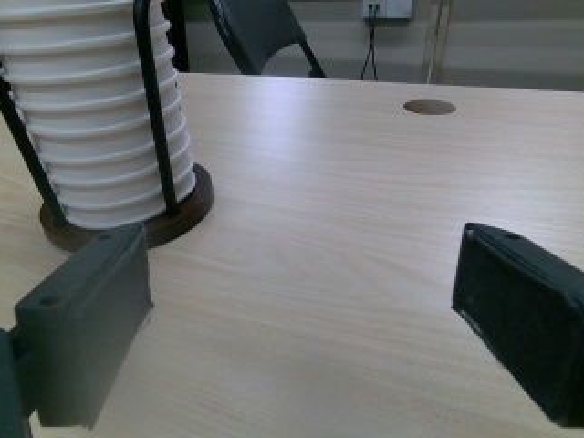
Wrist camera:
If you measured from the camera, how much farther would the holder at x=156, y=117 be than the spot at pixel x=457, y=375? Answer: Roughly 4.3 cm.
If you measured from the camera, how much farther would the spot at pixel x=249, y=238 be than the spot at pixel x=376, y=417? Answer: Roughly 8.7 cm.
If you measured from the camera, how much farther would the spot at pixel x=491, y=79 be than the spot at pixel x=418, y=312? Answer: Roughly 125.0 cm.
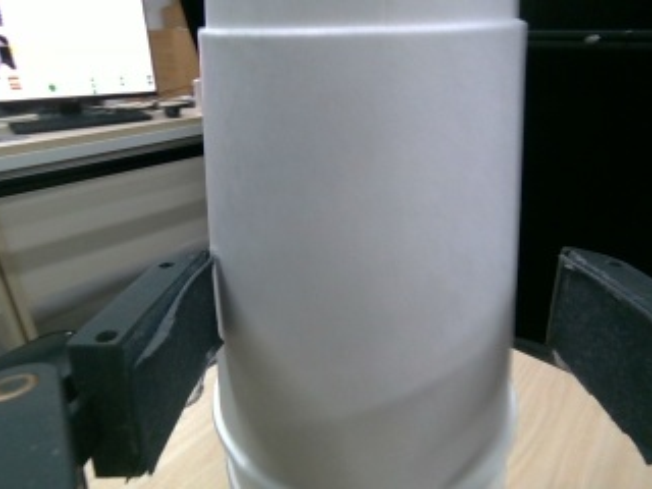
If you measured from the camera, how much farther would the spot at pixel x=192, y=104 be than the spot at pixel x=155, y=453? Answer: Roughly 170.8 cm.
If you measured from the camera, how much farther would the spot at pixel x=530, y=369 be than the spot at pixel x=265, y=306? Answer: Roughly 45.2 cm.
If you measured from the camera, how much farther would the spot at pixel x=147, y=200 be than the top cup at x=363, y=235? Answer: Roughly 154.7 cm.
